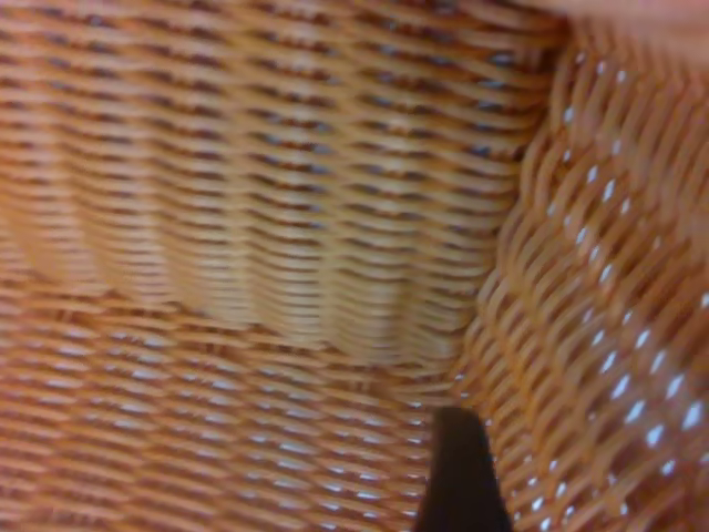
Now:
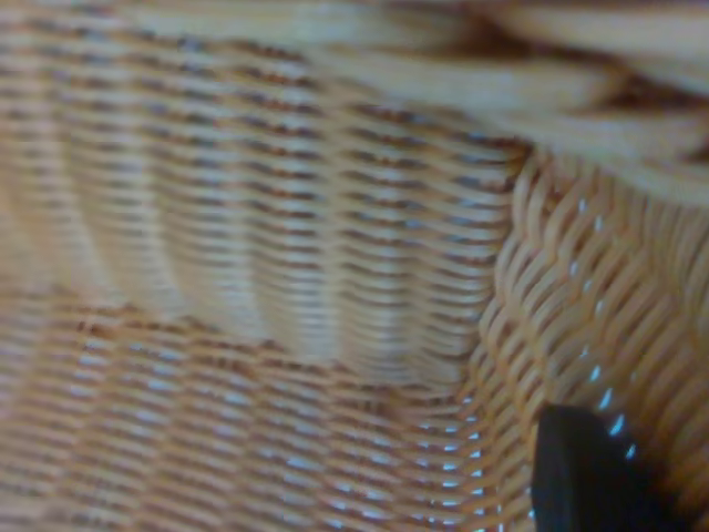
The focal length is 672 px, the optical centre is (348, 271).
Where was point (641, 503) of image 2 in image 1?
on the gripper
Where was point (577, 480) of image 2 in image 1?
on the gripper
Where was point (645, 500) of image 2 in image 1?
on the gripper
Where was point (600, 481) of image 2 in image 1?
on the gripper
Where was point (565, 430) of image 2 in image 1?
on the gripper
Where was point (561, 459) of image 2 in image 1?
on the gripper
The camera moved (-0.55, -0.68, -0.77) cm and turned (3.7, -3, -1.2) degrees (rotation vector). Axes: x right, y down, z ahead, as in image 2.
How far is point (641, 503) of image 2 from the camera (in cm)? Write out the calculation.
In image 1: it moves with the camera, so can't triangulate
Depth by eye ≈ 9.1 cm
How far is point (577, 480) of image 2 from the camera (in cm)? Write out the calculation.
In image 1: it moves with the camera, so can't triangulate
Depth by eye ≈ 9.7 cm
